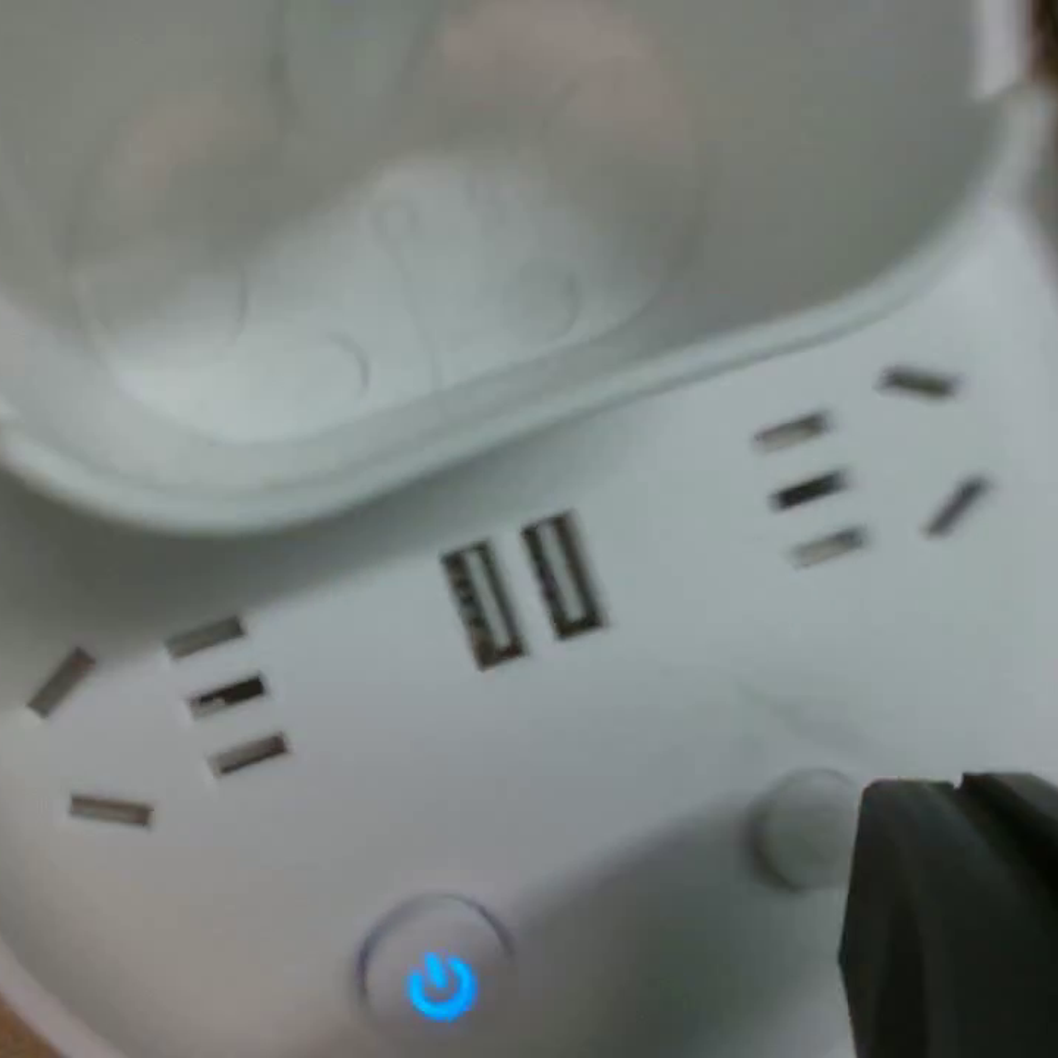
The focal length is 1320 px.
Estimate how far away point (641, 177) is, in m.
0.134
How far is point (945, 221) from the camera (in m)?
0.081
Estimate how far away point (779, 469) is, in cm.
13.5
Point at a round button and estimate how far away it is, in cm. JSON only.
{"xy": [438, 960], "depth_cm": 13.2}
